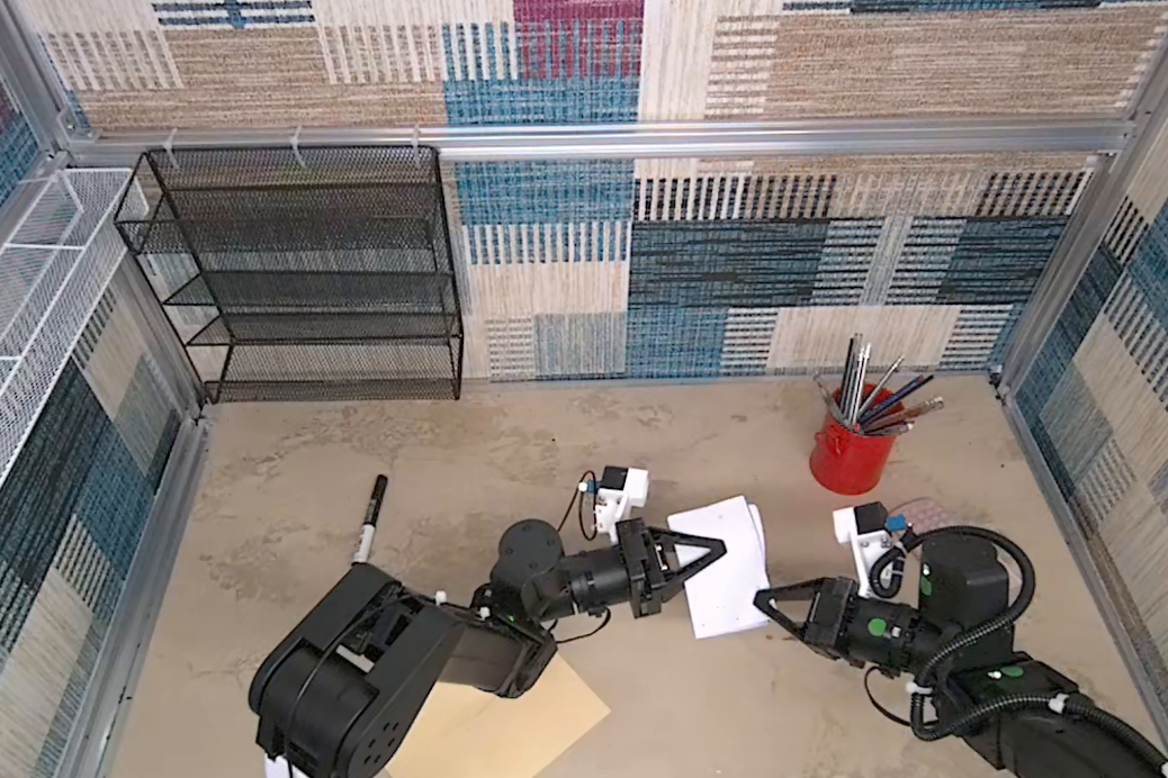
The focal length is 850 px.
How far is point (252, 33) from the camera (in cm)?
86.6
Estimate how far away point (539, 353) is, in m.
1.229
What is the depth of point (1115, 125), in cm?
96.3
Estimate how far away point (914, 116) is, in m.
0.960
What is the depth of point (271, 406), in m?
1.215
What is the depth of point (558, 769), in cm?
87.9
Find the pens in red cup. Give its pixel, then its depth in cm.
(872, 404), 106.8 cm
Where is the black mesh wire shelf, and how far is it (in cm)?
(279, 264), 110.9 cm
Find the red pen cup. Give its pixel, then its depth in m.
(846, 458), 1.066 m
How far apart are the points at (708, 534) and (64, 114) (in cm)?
81.6
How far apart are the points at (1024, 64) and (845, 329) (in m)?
0.388
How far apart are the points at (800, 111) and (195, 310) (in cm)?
81.3
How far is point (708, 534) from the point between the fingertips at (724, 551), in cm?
2.2
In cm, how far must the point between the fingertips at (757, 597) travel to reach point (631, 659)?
18.8
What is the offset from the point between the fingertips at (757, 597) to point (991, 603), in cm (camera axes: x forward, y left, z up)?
-17.6, -14.2, 2.2
